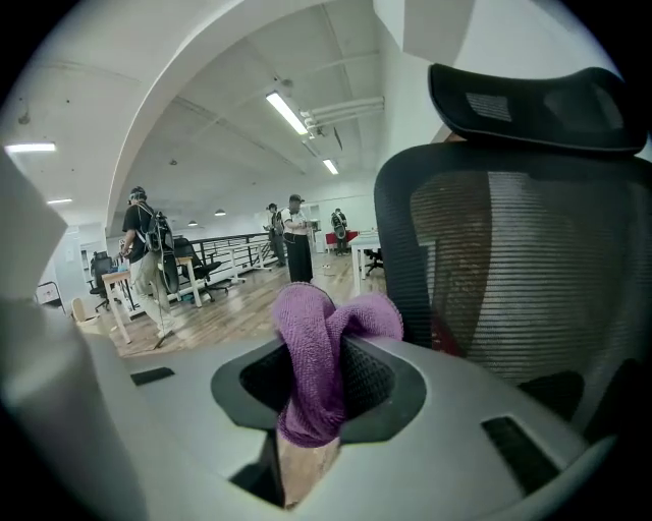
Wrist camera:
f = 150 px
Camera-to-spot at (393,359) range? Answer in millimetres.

59

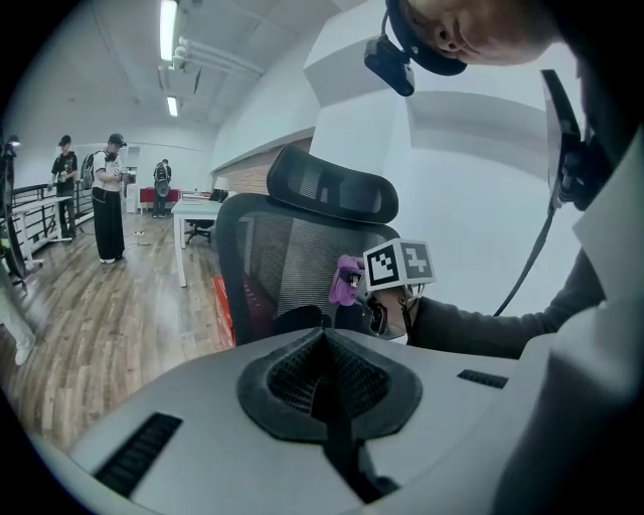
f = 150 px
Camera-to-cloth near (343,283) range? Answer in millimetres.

350

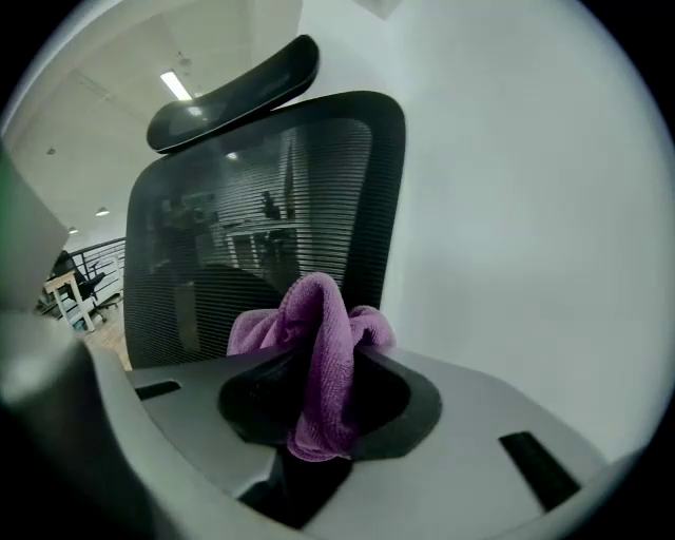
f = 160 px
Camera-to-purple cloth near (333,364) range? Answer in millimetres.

79

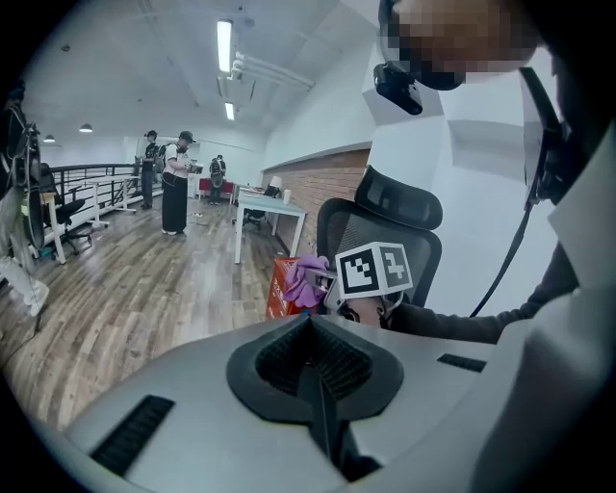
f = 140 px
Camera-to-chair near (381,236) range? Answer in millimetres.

462

